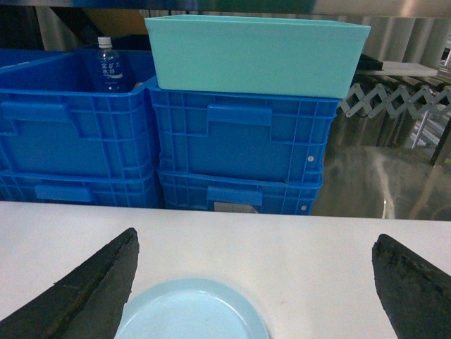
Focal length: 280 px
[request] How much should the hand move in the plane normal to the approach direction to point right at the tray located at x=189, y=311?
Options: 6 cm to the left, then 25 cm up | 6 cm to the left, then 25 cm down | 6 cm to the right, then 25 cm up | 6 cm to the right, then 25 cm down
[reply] 6 cm to the left, then 25 cm down
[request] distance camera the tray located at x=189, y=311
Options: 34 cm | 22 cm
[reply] 34 cm
